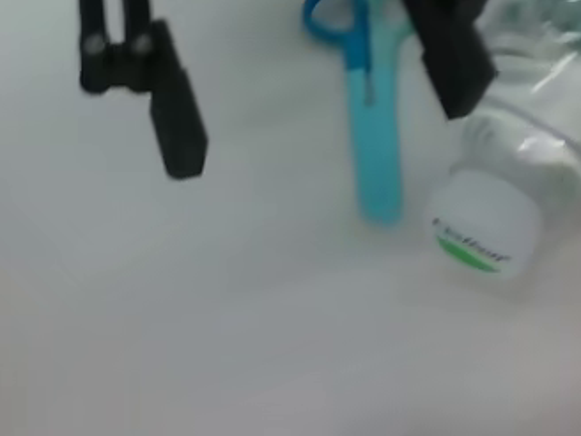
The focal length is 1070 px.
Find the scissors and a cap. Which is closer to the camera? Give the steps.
Scissors: pixel (372, 43), depth ≈ 41.3 cm
Cap: pixel (482, 220), depth ≈ 30.5 cm
Comparison: 30.5 < 41.3
Closer: cap
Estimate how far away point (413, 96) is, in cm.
39.7
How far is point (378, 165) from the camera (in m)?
0.373
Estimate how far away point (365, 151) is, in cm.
37.9
